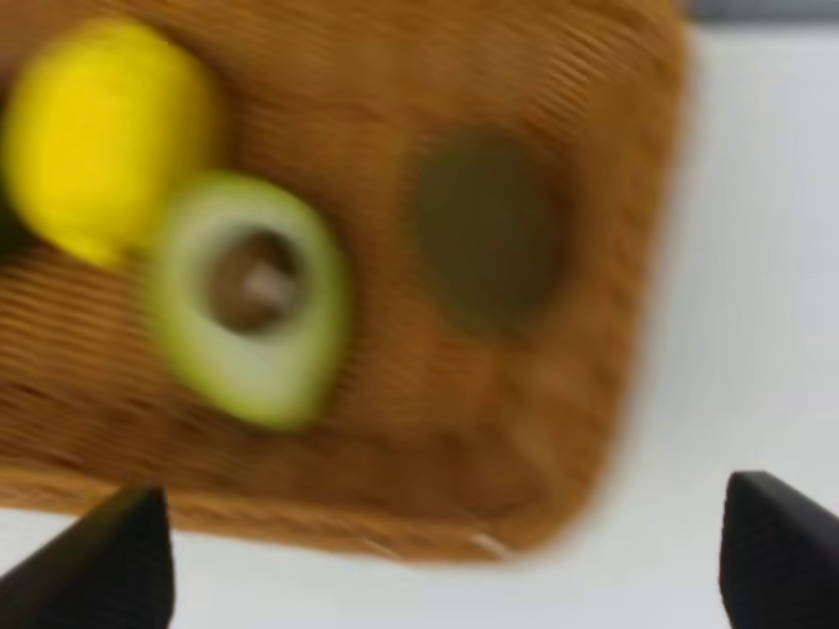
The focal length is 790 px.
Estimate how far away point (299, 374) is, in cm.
27.2
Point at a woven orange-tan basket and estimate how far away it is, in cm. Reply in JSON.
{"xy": [459, 444], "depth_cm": 28.5}
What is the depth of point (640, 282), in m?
0.25
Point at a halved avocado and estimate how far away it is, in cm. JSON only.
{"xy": [249, 285], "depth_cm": 26.6}
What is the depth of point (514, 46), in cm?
27.9
